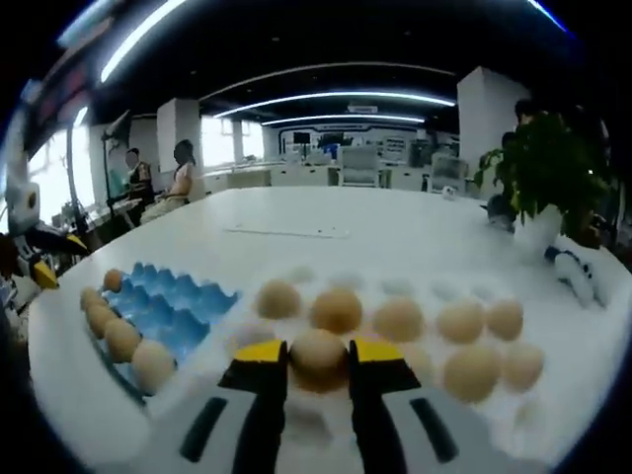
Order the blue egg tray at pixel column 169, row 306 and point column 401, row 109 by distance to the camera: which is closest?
That's the blue egg tray at pixel column 169, row 306.
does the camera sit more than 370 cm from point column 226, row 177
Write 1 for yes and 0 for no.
0
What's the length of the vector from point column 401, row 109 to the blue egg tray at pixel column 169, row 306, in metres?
About 6.962 m, straight-line.
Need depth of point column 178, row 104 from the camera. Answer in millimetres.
The camera is 2652 mm from point column 178, row 104.
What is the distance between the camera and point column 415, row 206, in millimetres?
Roughly 603 mm.
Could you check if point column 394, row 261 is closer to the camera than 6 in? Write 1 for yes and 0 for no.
0
